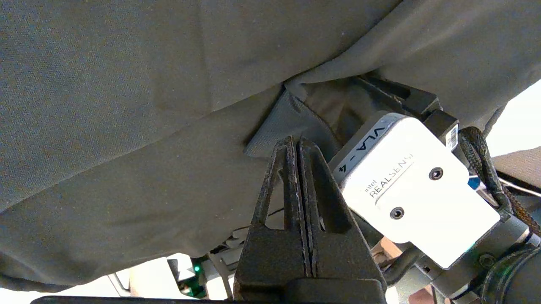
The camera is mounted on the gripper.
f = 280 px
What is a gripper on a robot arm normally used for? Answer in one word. Grasping
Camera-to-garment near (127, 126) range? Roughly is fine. approx. 161 mm
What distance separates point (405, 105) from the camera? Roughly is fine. approx. 166 mm
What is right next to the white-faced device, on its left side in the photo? The black gripper fingers are next to it on the left.
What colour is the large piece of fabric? Dark grey
